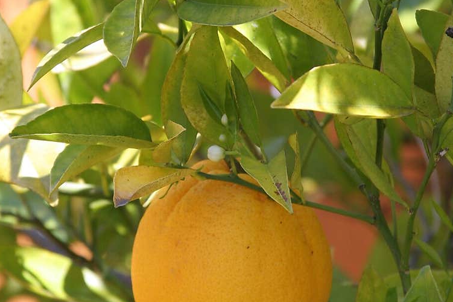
- Where along the depth axis is the fruit stem at (293, 196), counting from the camera? Tell me briefly.
- It's about 48.8 centimetres away.
- So how far is the orange fruit at (228, 280) from the fruit stem at (293, 196)? Tell me briefly.
- Just about 4.4 centimetres.
- what is distance of the orange fruit to the camera
Tell me briefly.
- It's 46.6 centimetres away.
